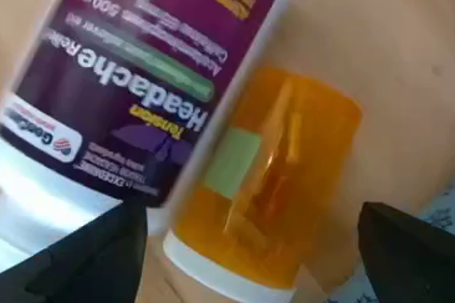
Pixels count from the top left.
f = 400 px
(1) Test item: indicate whether the small white bottle is located left or right of the gripper.
Solution: Pretty sure it's left.
(2) Operator here: in the gripper camera, should I jog up or down to aim at the small white bottle?
Solution: Go up.
(3) How far is it, along the gripper's heading, from the fingertips to the small white bottle?
Solution: Roughly 0.010 metres.
